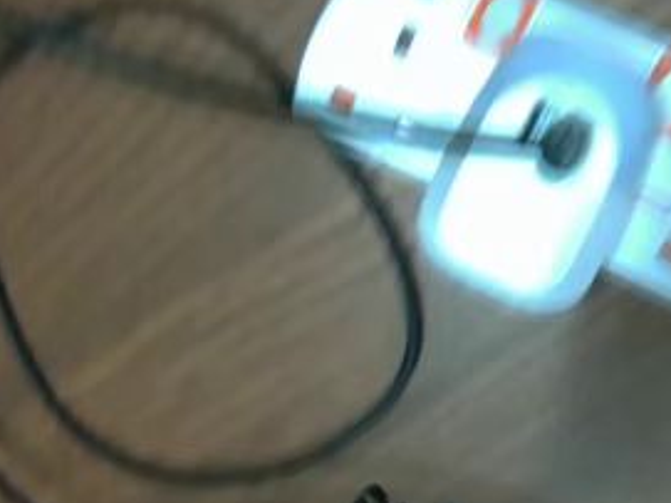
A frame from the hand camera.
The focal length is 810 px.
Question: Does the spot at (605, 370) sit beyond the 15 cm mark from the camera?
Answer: Yes.

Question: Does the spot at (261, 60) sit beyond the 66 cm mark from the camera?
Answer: No.

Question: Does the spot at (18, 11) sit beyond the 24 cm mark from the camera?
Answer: Yes.

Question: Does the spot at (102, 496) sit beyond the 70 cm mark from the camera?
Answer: No.

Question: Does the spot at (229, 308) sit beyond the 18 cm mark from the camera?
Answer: Yes.

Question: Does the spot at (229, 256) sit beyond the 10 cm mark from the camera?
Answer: Yes.

